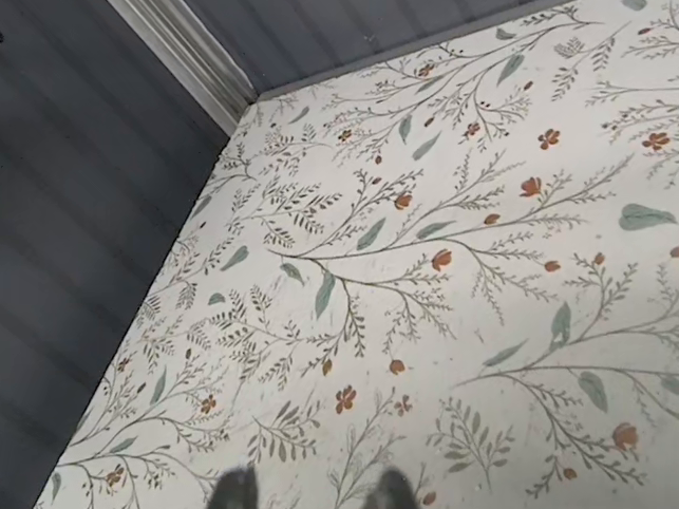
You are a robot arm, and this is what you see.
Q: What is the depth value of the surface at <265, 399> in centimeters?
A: approximately 51.5 cm
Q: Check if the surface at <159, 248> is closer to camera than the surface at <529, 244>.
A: no
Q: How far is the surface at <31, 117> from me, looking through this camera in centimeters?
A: approximately 67.3 cm
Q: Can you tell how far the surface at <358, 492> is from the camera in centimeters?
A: approximately 42.6 cm
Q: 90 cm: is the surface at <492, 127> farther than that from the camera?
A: no
